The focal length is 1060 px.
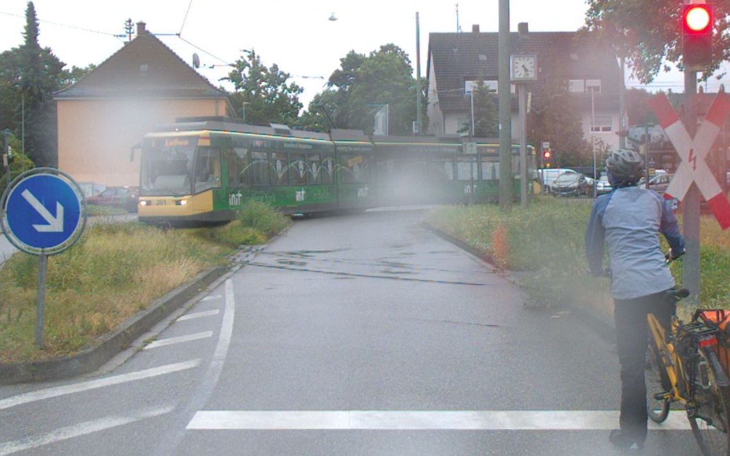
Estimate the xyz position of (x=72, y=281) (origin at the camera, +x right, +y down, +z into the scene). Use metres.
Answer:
(-3.45, 0.60, 12.66)

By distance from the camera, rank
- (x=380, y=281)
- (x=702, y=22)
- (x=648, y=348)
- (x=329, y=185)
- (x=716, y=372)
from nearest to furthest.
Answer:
(x=716, y=372) → (x=648, y=348) → (x=380, y=281) → (x=702, y=22) → (x=329, y=185)

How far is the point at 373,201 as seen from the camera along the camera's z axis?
152ft

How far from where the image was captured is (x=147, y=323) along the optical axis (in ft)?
34.8

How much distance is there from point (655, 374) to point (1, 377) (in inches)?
202

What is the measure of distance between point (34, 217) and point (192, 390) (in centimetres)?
210

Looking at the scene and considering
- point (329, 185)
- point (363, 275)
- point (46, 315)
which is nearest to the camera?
point (46, 315)

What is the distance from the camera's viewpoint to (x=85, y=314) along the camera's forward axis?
413 inches

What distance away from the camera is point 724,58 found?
37.7 metres

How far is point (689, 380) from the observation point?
216 inches

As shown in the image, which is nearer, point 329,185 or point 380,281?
point 380,281

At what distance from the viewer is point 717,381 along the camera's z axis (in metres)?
5.34

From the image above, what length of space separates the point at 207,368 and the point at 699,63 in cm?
3693

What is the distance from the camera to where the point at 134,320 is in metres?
10.3

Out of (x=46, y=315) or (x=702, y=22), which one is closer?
(x=46, y=315)

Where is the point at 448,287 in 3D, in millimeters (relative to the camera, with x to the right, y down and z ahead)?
(1120, 761, 14169)

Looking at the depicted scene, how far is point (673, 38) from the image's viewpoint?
37.3 metres

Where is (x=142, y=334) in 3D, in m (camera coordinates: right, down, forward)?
(-1.83, 0.83, 8.78)

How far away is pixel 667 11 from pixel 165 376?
28086 millimetres

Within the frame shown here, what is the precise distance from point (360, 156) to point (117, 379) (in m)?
37.3

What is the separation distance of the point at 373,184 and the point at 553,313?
34.7 m

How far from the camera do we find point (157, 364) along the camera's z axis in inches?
347

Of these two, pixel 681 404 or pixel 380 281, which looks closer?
pixel 681 404
